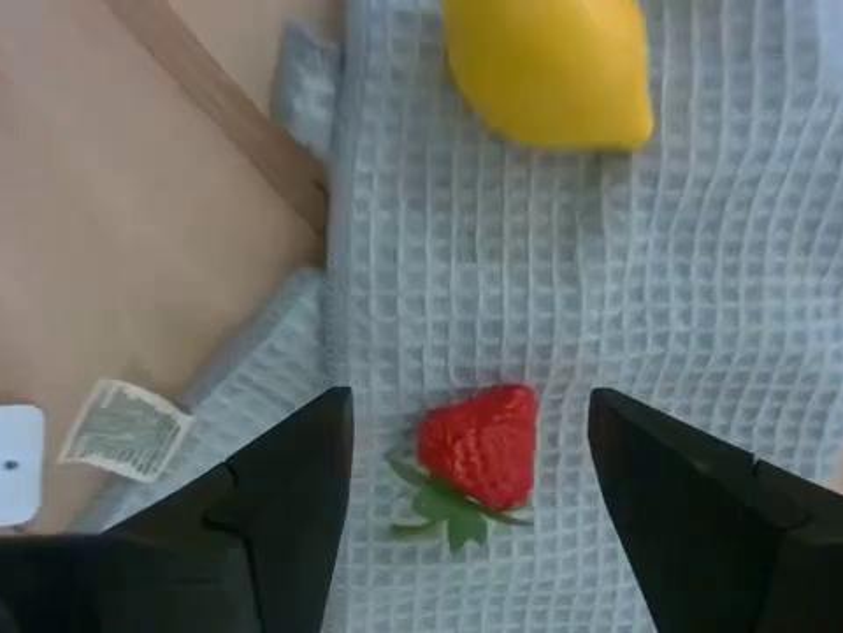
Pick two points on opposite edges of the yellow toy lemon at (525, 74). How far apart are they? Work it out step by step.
Real size ≈ 5.1 cm
Edge pixels: (453, 74), (647, 74)
Size in pixels = 647 − 453 = 194 px
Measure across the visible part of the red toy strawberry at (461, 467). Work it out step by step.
Real size ≈ 4.3 cm
Edge pixels: (394, 467), (533, 467)
Size in pixels = 533 − 394 = 139 px
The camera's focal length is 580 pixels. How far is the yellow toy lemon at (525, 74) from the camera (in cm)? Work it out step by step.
Depth = focal length × real size / size in pixels = 580 × 5.1 / 194 = 15.2 cm
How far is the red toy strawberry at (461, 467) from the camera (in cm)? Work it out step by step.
Depth = focal length × real size / size in pixels = 580 × 4.3 / 139 = 17.9 cm
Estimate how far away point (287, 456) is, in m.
0.077
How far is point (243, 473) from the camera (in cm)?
7.2
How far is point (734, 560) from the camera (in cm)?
6.5
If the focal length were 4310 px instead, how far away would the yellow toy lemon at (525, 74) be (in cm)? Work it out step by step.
Depth = focal length × real size / size in pixels = 4310 × 5.1 / 194 = 113.3 cm
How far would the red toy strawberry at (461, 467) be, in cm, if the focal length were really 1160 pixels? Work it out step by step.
Depth = focal length × real size / size in pixels = 1160 × 4.3 / 139 = 35.9 cm
